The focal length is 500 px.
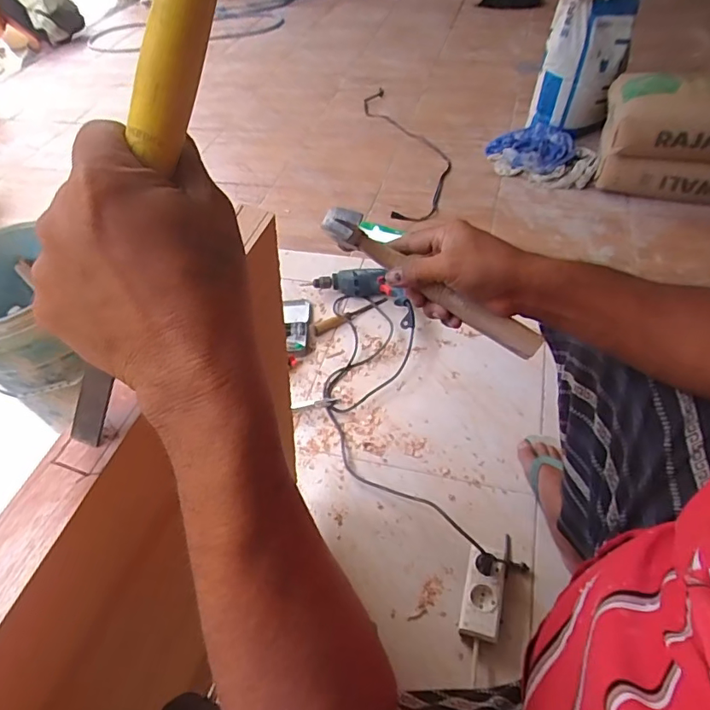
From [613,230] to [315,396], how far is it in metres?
1.070

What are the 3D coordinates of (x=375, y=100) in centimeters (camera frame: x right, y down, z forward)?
(9.2, -111.7, 218.3)

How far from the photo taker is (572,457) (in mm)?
598

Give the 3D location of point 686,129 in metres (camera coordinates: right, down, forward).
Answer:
(0.891, -0.607, 1.338)

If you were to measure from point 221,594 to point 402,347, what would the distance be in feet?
3.177

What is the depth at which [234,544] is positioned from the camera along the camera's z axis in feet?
0.744

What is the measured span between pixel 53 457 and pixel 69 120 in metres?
2.626

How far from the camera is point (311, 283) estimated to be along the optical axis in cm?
133.3

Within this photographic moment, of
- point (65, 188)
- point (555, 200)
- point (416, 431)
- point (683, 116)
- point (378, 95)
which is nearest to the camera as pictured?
point (65, 188)

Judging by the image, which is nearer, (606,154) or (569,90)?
(606,154)

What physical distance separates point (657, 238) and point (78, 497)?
5.306 feet

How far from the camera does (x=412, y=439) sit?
102.1 cm

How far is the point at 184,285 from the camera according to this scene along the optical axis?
0.211 meters

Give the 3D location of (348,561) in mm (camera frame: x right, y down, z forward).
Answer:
(-11, 366, 880)

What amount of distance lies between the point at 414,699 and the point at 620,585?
19.0cm

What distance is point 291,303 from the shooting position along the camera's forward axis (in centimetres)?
131.4

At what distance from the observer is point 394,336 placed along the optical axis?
120.0cm

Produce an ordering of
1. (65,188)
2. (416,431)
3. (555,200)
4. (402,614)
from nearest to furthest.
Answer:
(65,188) → (402,614) → (416,431) → (555,200)

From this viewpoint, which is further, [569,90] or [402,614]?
[569,90]

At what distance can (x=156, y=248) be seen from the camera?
8.09 inches

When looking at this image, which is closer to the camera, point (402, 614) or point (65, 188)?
point (65, 188)

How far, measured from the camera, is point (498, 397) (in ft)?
3.532

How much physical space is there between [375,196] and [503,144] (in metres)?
0.498
